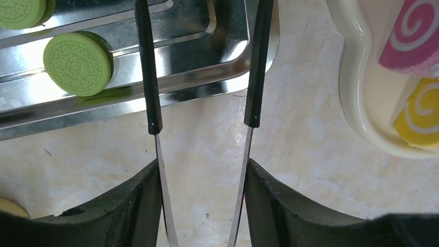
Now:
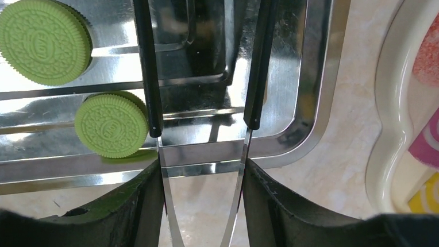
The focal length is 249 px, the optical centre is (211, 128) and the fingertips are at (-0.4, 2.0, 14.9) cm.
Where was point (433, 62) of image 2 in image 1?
out of view
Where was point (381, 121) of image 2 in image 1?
[342, 33]
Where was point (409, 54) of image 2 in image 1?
out of view
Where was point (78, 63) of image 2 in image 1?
[34, 3]
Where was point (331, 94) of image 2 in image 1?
[277, 9]
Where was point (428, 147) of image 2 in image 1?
[394, 51]
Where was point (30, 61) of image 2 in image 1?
out of view
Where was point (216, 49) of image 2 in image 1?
out of view
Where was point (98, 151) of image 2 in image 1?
[70, 90]
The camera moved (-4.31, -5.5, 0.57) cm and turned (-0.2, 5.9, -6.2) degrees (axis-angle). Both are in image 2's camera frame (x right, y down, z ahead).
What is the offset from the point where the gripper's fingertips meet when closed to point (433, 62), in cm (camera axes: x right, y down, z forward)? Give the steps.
Same point in image 1: out of view, so can't triangulate
Depth by eye ~ 14.8 cm
Right of the camera ~ 13.4 cm
Down from the camera ~ -4.0 cm
Offset = (right, down, depth) - fingertips = (13.4, -4.0, 14.8) - (-0.4, 2.0, 14.9) = (13.8, -6.0, -0.1) cm
Between the fingers? no
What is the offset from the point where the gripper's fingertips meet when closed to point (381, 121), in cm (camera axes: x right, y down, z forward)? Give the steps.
Same point in image 1: (342, 33)
Lens distortion: small
Without the rotation = (342, 33) rotated by (0.2, -5.9, 6.2) degrees = (320, 49)
Shift in y = 49 - 121 = -72 px
Pixels from centre = 49 - 128 = -79 px
Depth = (focal length * move down - pixels from centre * move ahead) / shift = (249 * (-5.5) - (-79) * 0.57) / (-72) = (-1369.5 - (-45.03)) / (-72) = -1324.47 / (-72) = 18.4 cm
Right of the camera ~ 12.8 cm
Down from the camera ~ -0.5 cm
Offset = (right, down, depth) - fingertips = (12.8, -0.5, 18.4) - (-0.4, 2.0, 14.9) = (13.2, -2.5, 3.5) cm
Between the fingers? no
